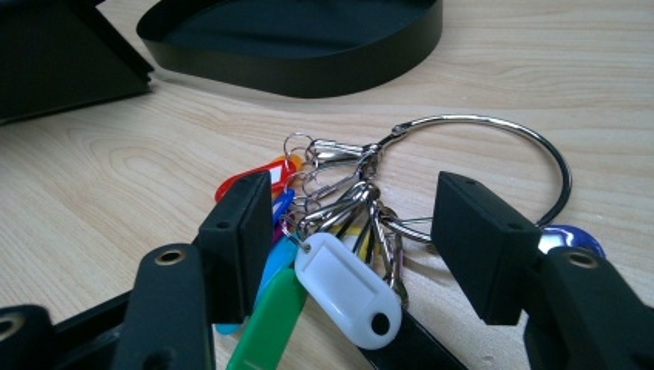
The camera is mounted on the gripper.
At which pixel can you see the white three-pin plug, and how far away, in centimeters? The camera can't see the white three-pin plug from here.
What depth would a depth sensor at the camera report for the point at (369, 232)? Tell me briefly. Looks like 13.5 cm.
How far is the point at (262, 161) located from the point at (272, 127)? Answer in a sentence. I'd say 3.0 cm.
